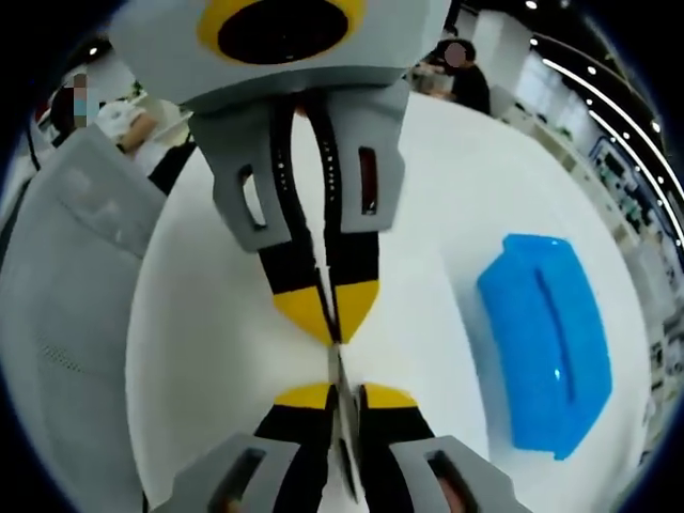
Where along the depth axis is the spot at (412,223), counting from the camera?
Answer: 19.4 centimeters
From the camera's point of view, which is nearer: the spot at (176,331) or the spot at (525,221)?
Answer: the spot at (176,331)
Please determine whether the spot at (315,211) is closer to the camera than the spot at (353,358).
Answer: no
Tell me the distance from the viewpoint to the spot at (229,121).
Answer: 5.8 centimeters
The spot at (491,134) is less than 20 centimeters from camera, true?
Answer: no
